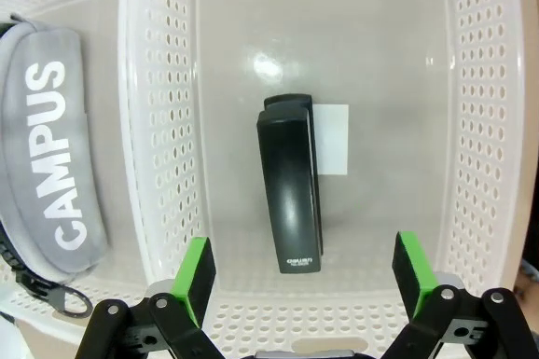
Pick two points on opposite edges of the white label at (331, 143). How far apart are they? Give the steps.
Real size ≈ 5.0 cm
Endpoints: (331, 104), (331, 174)
Size in pixels = 174 − 104 = 70 px
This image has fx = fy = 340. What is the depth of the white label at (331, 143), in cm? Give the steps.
Depth = focal length × real size / size in pixels = 340 × 5.0 / 70 = 24.3 cm
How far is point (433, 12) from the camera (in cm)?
21.7
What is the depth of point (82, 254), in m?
0.226
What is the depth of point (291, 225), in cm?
20.3
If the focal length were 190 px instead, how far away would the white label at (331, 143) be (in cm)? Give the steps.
Depth = focal length × real size / size in pixels = 190 × 5.0 / 70 = 13.6 cm
